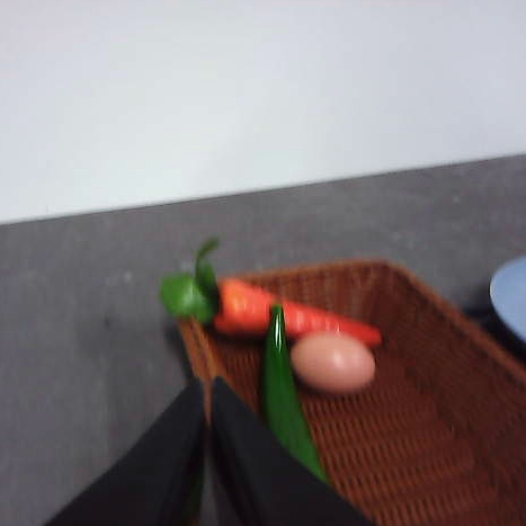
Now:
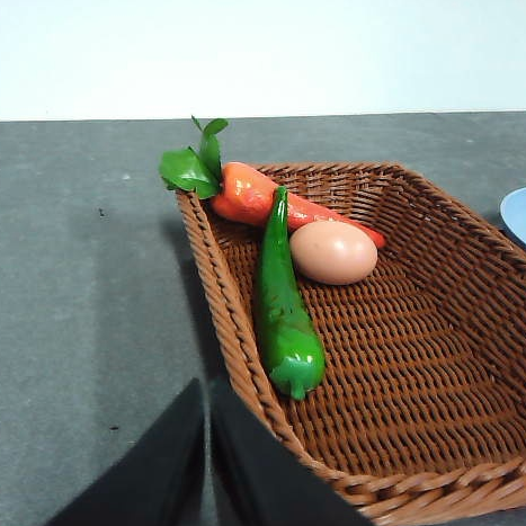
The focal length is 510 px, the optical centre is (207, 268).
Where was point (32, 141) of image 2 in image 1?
[35, 243]
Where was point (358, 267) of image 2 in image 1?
[358, 378]
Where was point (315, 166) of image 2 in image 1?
[308, 269]
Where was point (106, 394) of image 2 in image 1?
out of view
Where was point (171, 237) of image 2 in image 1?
[176, 344]
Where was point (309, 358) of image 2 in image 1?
hidden
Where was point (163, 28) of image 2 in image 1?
[152, 123]
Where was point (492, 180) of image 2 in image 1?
[482, 245]
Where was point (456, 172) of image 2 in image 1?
[446, 239]
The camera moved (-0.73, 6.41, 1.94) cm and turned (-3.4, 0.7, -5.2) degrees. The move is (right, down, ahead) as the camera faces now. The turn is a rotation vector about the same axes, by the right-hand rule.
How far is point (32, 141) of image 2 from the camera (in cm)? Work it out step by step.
In image 1: (35, 243)
Lens distortion: small
With the camera's turn undone = (35, 243) rotated by (3.4, -0.7, 5.2) degrees = (31, 196)
Disparity in y = 196 − 141 = 55 px
Pixels from centre = 196 − 268 = -72 px
Depth = (focal length × move down − pixels from centre × move ahead) / disparity = (510 × 6.41 − (-72) × 1.94) / 55 = (3269.1 − (-139.68)) / 55 = 3408.78 / 55 = 62.0 cm
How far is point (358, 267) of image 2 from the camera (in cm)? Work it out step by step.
In image 1: (358, 378)
Lens distortion: small
With the camera's turn undone = (358, 378) rotated by (3.4, -0.7, 5.2) degrees = (340, 359)
Disparity in y = 359 − 267 = 92 px
Pixels from centre = 359 − 268 = 91 px
Depth = (focal length × move down − pixels from centre × move ahead) / disparity = (510 × 6.41 − 91 × 1.94) / 92 = (3269.1 − 176.54) / 92 = 3092.56 / 92 = 33.6 cm
